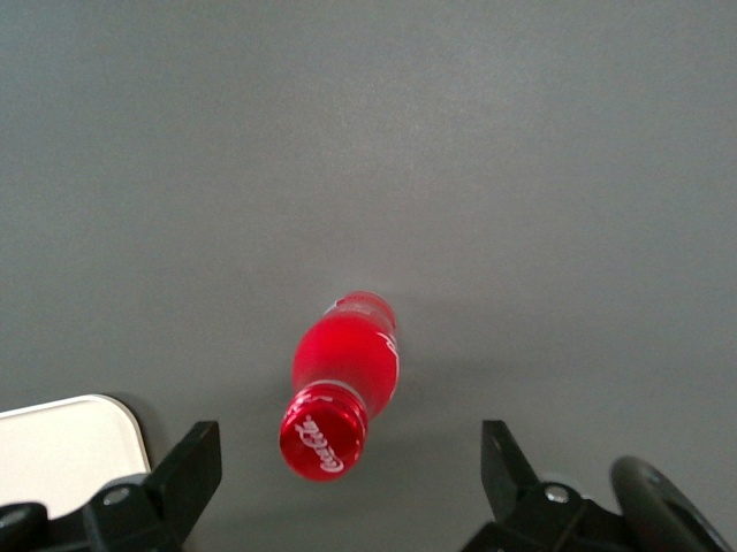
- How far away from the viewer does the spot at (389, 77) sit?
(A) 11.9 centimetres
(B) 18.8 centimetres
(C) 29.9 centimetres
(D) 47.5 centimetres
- (C) 29.9 centimetres
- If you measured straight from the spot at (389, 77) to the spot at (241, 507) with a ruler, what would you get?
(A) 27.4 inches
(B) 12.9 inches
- (B) 12.9 inches
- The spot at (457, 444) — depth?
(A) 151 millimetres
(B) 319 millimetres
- (B) 319 millimetres
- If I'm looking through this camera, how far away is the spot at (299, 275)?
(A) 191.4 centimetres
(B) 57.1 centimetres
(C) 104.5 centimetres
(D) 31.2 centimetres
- (D) 31.2 centimetres
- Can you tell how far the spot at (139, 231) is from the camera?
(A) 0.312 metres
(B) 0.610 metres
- (A) 0.312 metres
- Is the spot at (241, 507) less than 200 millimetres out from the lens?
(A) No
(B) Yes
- (A) No
